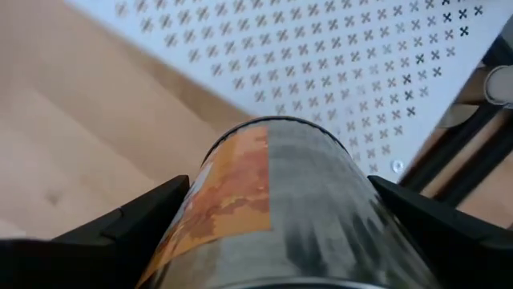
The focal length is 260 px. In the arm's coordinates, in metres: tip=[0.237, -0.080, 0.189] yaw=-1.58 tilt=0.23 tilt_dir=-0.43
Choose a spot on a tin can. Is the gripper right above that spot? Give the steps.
Tin can: at (284, 224)
Spot straight below the gripper: (280, 187)
Offset right in the picture ≈ -0.009 m
Offset up in the picture ≈ 0.009 m (measured in the arm's xy plane; from this camera angle, the point appears below the landing spot)
Picture right, in the arm's axes = (cos(yaw), sin(yaw)) = (cos(-1.58), sin(-1.58)) = (-0.009, -1.000)
Picture up, in the arm's axes = (-sin(yaw), cos(yaw)) = (1.000, -0.009)
Move = offset right · picture right + offset up · picture up = -0.009 · (-0.009, -1.000) + 0.009 · (1.000, -0.009) = (0.009, 0.009) m
Goal = tip + move = (0.237, -0.080) + (0.009, 0.009) = (0.246, -0.071) m
Distance to move = √(0.009² + 0.009²) = 0.013 m
Lined up (within 0.02 m)? 0.013 < 0.02, so yes
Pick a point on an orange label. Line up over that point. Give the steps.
Orange label: at (225, 205)
Spot straight below the gripper: (280, 187)
Offset right in the picture ≈ -0.022 m
Offset up in the picture ≈ 0.010 m (measured in the arm's xy plane; from this camera angle, the point appears below the landing spot)
Picture right, in the arm's axes = (cos(yaw), sin(yaw)) = (cos(-1.58), sin(-1.58)) = (-0.009, -1.000)
Picture up, in the arm's axes = (-sin(yaw), cos(yaw)) = (1.000, -0.009)
Move = offset right · picture right + offset up · picture up = -0.022 · (-0.009, -1.000) + 0.010 · (1.000, -0.009) = (0.010, 0.022) m
Goal = tip + move = (0.237, -0.080) + (0.010, 0.022) = (0.247, -0.058) m
Distance to move = √(0.010² + 0.022²) = 0.024 m
Lined up already (within 0.02 m)? 0.024 ≥ 0.02, so no
